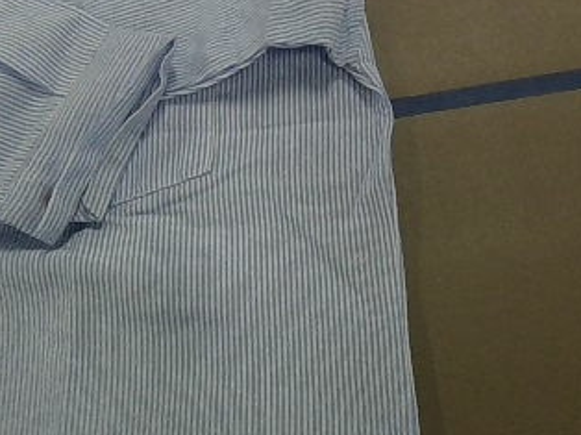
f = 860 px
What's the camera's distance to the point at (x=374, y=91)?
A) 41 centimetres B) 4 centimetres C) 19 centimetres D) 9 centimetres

A

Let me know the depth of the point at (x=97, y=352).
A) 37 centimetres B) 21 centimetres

A

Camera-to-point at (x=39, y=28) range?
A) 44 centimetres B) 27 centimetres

A

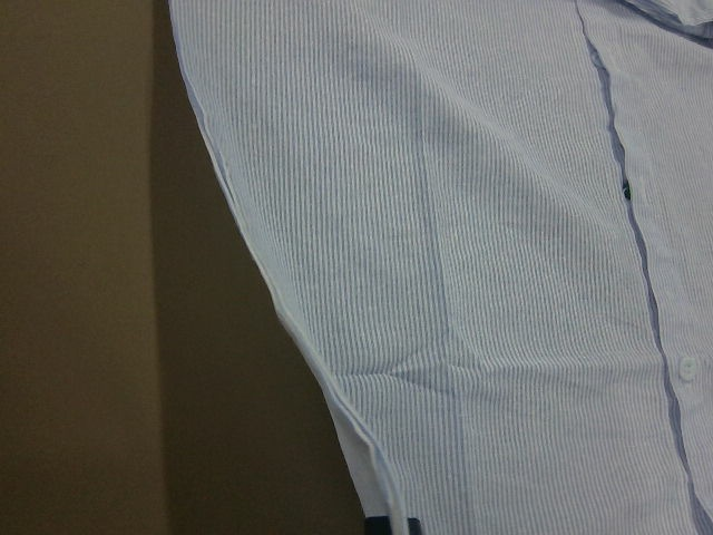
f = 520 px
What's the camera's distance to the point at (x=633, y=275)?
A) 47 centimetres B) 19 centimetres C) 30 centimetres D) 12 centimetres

C

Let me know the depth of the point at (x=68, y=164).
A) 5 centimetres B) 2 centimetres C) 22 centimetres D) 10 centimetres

C

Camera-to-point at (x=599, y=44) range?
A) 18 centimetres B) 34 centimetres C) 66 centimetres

B

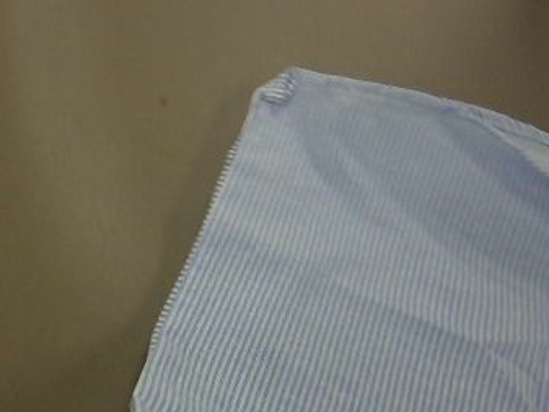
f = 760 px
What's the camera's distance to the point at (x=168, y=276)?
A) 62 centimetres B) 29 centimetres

B

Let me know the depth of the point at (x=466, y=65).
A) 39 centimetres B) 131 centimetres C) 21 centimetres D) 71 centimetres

A

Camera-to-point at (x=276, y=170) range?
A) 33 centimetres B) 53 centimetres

A

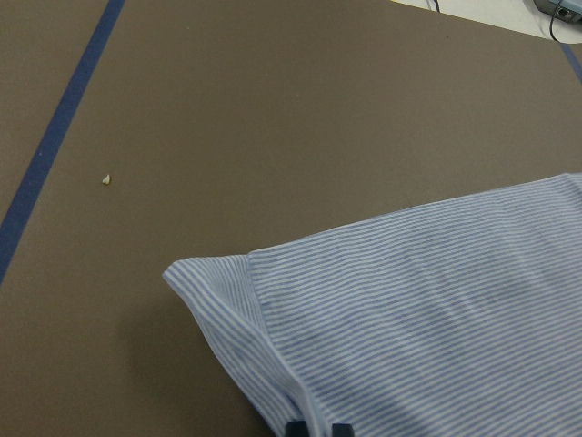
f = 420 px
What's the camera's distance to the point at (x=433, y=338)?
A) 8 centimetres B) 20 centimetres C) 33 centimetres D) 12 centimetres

B

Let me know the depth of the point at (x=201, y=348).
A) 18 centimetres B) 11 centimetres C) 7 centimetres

A

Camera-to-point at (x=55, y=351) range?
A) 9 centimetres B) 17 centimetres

B

